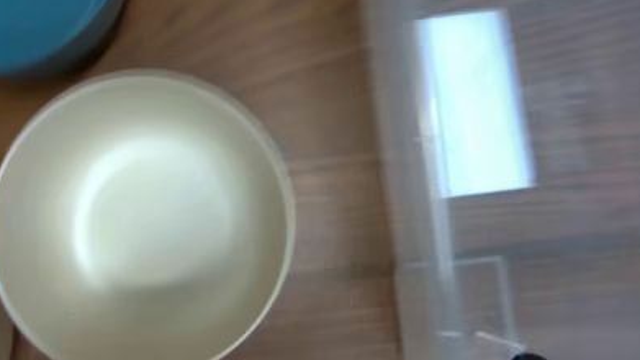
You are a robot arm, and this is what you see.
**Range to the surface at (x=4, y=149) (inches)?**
13.3 in.

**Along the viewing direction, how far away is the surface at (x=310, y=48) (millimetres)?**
369 mm or so.

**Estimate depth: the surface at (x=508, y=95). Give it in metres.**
Estimated at 0.377 m.

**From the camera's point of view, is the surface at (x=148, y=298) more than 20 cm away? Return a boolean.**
True

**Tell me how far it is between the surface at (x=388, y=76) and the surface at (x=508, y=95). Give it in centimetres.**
It's about 8.1 cm.

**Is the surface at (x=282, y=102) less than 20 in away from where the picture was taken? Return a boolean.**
True

